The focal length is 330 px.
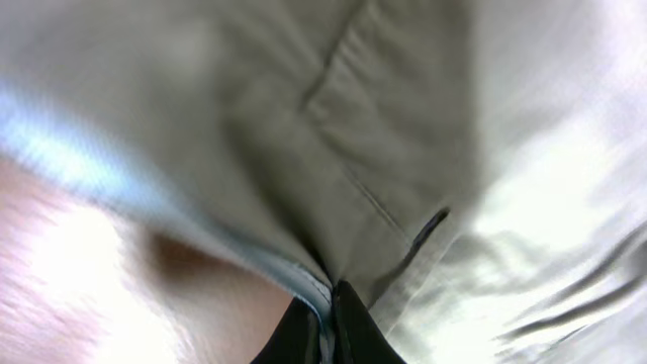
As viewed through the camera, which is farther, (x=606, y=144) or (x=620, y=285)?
(x=620, y=285)

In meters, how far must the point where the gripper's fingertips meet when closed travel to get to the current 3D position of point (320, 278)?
0.012

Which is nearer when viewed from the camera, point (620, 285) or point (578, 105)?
point (578, 105)

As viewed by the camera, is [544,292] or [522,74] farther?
[544,292]

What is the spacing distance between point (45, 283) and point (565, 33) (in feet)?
0.629

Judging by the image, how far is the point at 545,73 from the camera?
0.422 ft

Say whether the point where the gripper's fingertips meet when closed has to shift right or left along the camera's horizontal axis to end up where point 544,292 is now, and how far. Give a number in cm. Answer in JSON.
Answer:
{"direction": "right", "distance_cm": 10.5}

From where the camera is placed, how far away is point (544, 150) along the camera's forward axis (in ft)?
0.450

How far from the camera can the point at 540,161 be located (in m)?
0.138

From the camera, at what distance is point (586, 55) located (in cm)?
13.2

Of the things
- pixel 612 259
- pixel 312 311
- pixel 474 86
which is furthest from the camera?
pixel 612 259

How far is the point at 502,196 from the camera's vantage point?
0.133m

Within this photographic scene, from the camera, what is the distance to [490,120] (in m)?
0.125

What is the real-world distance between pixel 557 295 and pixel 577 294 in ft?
0.054

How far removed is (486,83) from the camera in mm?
121

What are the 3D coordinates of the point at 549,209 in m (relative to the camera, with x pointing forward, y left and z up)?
(0.145, -0.100, -0.012)

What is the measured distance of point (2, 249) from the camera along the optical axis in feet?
0.267

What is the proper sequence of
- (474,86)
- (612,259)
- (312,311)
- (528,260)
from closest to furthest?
(312,311), (474,86), (528,260), (612,259)

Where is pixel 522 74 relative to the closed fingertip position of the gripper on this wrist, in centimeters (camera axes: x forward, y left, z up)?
(3.0, -7.6, 7.5)

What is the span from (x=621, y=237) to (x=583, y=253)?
0.027 meters

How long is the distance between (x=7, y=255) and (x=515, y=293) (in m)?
0.180

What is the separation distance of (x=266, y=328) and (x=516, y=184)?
11.2 centimetres

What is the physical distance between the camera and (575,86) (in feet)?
0.443

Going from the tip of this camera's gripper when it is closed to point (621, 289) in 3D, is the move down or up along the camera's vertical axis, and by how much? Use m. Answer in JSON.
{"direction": "down", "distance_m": 0.025}

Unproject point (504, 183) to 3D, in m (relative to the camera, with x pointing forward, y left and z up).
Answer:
(0.133, -0.073, 0.000)

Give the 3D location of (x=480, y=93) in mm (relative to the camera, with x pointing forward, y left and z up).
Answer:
(121, -57, 33)
